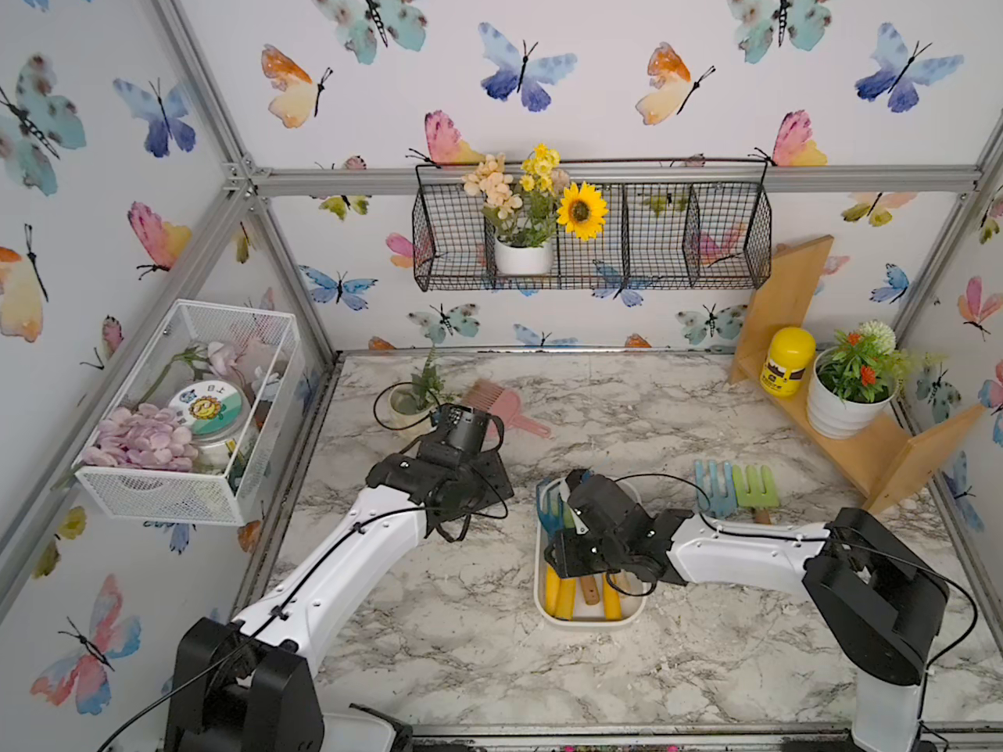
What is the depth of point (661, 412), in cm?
114.5
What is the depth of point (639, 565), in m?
0.669
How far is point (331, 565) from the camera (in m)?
0.487
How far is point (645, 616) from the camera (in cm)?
88.8
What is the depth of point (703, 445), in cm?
109.1
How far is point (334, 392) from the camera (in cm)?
117.8
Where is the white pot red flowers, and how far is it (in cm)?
(854, 377), 88.5 cm
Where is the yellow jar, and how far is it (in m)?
(792, 348), 0.995 m
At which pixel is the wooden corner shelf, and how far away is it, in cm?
(877, 467), 95.6 cm
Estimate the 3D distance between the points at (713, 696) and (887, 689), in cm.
35.5
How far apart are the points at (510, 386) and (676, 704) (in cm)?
64.7
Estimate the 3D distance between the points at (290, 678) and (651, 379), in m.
0.897
